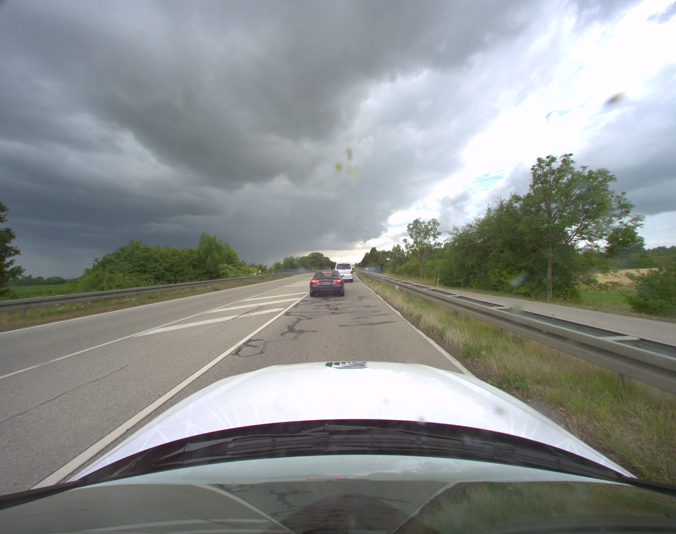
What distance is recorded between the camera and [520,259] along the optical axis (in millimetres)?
12770

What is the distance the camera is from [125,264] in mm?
20612

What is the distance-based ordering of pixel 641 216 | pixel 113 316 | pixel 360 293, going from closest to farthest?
1. pixel 113 316
2. pixel 641 216
3. pixel 360 293

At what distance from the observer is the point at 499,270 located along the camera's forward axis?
13.5 metres

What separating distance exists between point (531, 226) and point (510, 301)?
3.10 meters

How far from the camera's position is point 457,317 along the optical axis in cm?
642

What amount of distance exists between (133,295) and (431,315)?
1298cm

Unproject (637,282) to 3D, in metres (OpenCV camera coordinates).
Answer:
(8.94, 0.52, 7.68)

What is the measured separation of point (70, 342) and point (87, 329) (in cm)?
165

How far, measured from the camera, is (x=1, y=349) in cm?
513

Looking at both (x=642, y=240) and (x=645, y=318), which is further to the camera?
(x=642, y=240)

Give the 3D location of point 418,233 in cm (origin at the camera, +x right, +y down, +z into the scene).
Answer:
(774, -326, 2590)

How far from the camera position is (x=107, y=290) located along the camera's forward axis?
12.4 meters

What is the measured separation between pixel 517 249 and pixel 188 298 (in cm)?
1749

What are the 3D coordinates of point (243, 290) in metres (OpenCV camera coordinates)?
(-7.08, 1.76, 18.11)

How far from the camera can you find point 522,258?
508 inches

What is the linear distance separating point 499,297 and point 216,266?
953 inches

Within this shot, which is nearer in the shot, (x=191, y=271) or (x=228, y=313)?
(x=228, y=313)

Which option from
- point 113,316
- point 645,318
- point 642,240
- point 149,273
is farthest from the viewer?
point 642,240

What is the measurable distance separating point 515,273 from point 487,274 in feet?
5.63

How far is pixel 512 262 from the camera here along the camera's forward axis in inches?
515

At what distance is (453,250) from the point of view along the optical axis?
15.9 m

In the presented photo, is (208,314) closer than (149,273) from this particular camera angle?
Yes
